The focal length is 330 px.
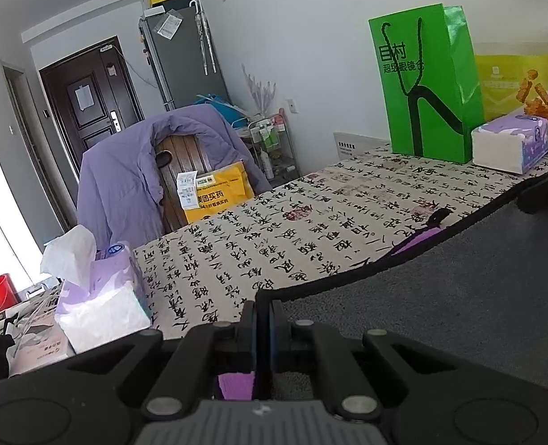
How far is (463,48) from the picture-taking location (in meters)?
0.438

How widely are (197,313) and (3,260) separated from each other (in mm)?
2741

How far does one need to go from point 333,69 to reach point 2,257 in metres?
2.747

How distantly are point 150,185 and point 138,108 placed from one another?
12.730ft

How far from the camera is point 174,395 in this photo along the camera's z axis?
0.060 m

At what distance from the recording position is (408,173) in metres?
0.523

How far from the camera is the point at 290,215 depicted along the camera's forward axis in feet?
1.641

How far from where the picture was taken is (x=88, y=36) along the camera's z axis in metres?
3.451

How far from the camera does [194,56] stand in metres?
2.670

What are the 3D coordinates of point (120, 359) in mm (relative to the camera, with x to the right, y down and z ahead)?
(-39, 35, 74)

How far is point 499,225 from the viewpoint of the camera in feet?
0.670

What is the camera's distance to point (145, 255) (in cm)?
51.4

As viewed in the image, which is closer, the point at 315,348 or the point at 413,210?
the point at 315,348

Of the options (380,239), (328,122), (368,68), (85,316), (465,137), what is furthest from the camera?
(328,122)

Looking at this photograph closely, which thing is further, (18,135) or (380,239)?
(18,135)

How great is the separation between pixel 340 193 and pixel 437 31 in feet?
1.059

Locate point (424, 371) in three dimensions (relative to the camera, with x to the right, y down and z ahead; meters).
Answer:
(0.038, 0.038, 0.073)

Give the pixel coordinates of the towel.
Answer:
(466, 300)
